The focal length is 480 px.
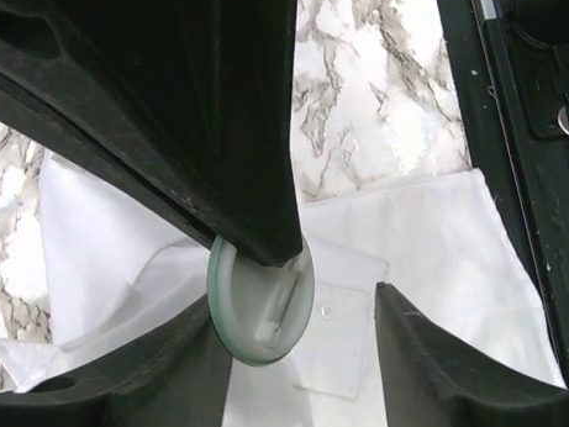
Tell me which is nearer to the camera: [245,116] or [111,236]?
[245,116]

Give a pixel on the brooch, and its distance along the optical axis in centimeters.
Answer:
(258,315), 12.0 centimeters

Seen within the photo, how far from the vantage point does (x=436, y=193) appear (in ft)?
1.13

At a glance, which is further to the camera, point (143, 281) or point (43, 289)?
point (43, 289)

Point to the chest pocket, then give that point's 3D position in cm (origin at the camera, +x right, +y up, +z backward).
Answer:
(341,339), at (3.9, -8.7, -32.5)

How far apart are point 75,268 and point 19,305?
0.07m

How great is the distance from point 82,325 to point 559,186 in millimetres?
349

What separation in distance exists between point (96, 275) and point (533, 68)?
351mm

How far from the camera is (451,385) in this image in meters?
0.07

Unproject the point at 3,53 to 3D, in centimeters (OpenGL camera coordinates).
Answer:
(-3.9, 2.2, -7.1)

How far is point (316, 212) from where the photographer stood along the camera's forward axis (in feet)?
1.16

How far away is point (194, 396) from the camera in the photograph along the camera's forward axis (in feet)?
0.33

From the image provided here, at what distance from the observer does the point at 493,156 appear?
0.36 meters

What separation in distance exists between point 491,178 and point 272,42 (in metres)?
0.29

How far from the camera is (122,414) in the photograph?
66 millimetres

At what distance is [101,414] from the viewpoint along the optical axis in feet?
0.20

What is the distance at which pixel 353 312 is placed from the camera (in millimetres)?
330

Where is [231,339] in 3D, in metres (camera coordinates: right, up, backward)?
(-0.012, -0.030, -0.114)

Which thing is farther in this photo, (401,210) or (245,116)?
(401,210)
